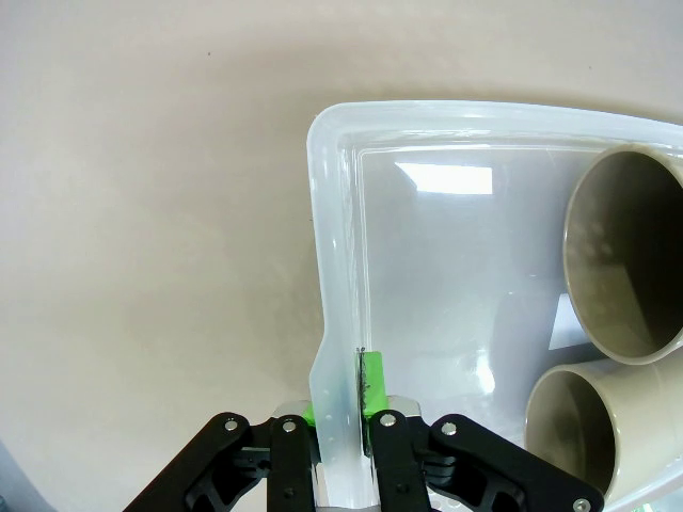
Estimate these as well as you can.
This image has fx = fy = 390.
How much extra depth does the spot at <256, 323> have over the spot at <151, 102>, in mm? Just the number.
40
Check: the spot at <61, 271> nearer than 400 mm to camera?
yep
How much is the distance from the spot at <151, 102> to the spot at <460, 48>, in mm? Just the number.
141
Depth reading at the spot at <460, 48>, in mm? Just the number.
145
